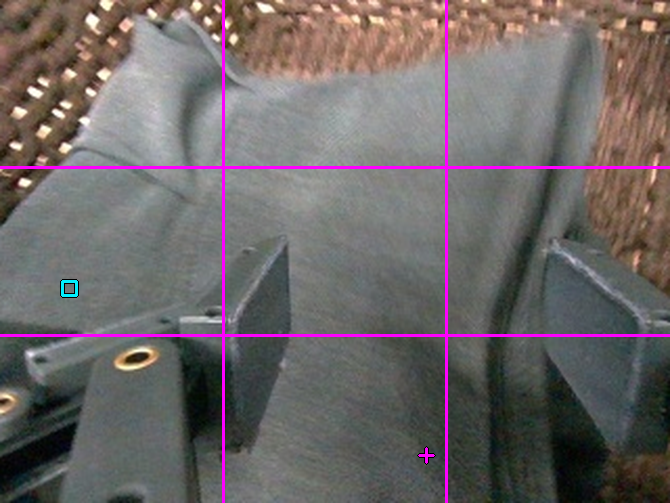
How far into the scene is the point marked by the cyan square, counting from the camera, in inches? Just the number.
6.2

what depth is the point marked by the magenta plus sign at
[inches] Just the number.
4.6

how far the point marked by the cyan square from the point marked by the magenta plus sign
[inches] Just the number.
4.9

